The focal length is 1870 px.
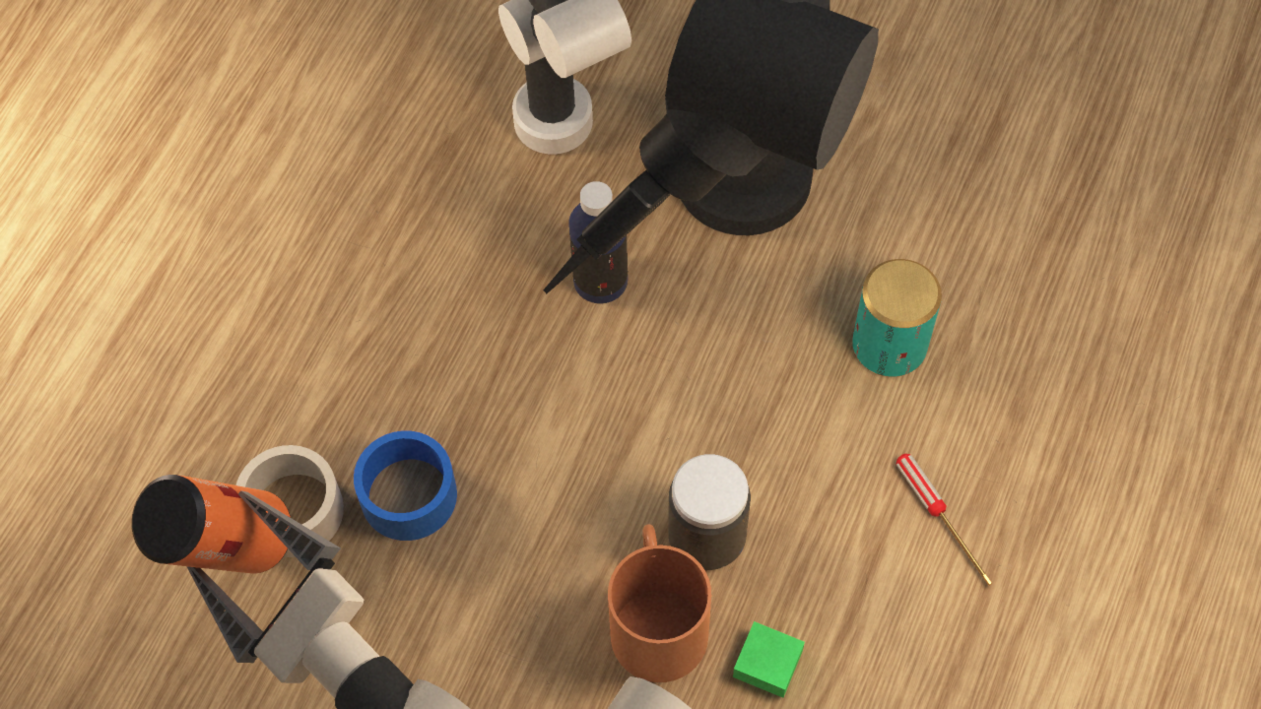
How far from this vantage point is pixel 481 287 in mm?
1883

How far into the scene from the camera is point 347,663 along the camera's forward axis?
1.341 m

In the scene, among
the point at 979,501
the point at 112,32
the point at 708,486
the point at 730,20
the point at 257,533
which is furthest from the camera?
the point at 112,32

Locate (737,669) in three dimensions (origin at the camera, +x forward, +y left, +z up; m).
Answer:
(1.670, -0.096, -0.281)

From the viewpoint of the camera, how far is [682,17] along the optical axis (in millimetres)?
2035

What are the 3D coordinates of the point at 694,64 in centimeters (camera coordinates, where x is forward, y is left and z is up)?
(128.8, -4.4, 20.0)

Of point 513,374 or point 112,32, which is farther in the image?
point 112,32

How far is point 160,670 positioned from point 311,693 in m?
0.142

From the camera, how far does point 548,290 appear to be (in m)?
1.425

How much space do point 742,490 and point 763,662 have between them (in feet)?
0.516

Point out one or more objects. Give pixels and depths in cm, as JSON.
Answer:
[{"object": "screwdriver", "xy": [931, 499], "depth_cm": 175.0}, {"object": "jar", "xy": [709, 510], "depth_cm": 164.5}]

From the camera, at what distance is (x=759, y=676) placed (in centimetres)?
166.7

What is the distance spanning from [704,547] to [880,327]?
26.8 cm

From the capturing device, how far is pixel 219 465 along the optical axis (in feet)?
5.891

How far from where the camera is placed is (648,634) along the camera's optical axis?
5.601ft

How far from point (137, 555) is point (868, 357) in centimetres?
72.0

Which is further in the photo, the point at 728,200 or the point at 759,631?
the point at 728,200

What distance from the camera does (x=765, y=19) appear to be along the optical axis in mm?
1279
